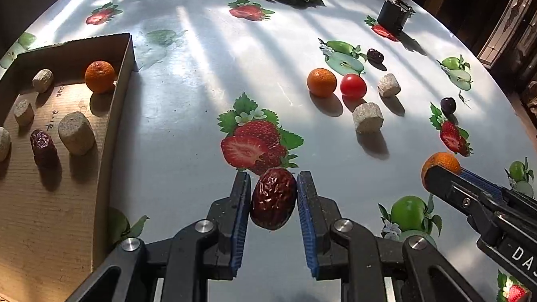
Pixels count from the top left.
1. Let me know whether the orange at <322, 82> exceeds 2.9 inches in width. Write 1 for yes and 0 for no.
0
2. For this photo, is the tomato at <353, 87> or the wrinkled red date at <275, 190> closer to the camera?
wrinkled red date
